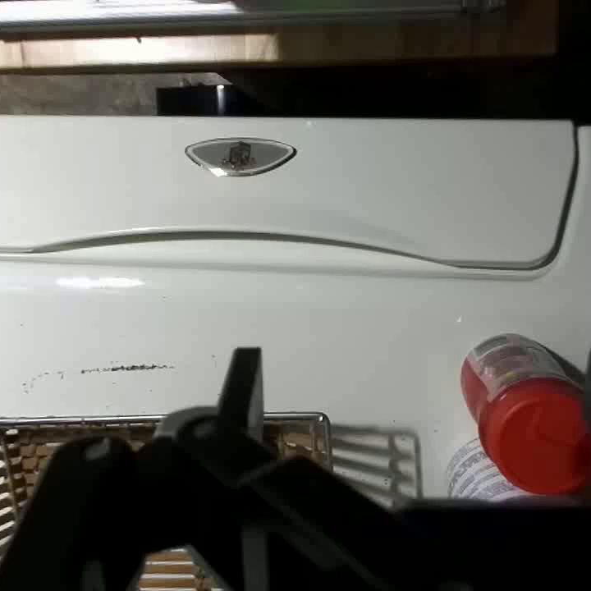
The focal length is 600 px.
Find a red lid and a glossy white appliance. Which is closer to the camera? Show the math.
Red lid: at (541, 444), depth ≈ 36.4 cm
Glossy white appliance: at (77, 251), depth ≈ 52.2 cm
Comparison: 36.4 < 52.2
Answer: red lid
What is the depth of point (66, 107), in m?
1.222
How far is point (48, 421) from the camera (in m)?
0.439
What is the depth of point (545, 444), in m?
0.364
